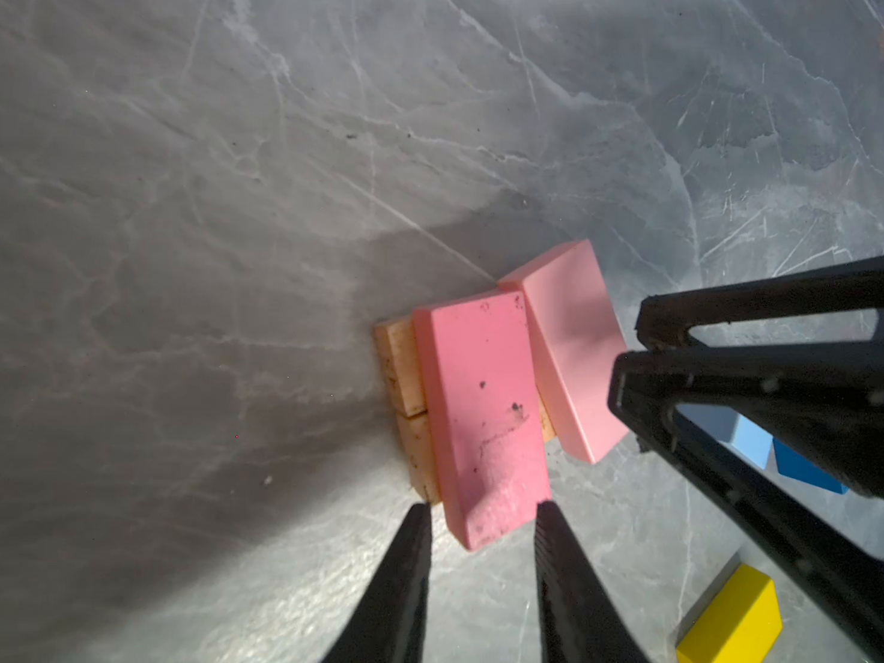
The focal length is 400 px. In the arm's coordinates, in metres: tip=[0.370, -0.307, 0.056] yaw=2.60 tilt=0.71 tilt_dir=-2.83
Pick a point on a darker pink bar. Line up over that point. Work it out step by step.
Darker pink bar: pixel (484, 403)
Spot straight below the gripper: (459, 509)
Error right in the image ≈ 0.007 m
Error up in the image ≈ 0.024 m
Image right, in the arm's axes = (cos(yaw), sin(yaw)) = (cos(2.60), sin(2.60)) = (-0.857, 0.516)
Image up, in the arm's axes = (-sin(yaw), cos(yaw)) = (-0.516, -0.857)
Move = error right × image right + error up × image up = 0.007 × (-0.857, 0.516) + 0.024 × (-0.516, -0.857) = (-0.018, -0.017) m
Target = tip + move = (0.370, -0.307) + (-0.018, -0.017) = (0.352, -0.324) m
Length of the move = √((-0.018)² + (-0.017)²) = 0.025 m
Lined up to begin with (within 0.02 m)? 0.025 ≥ 0.02, so no
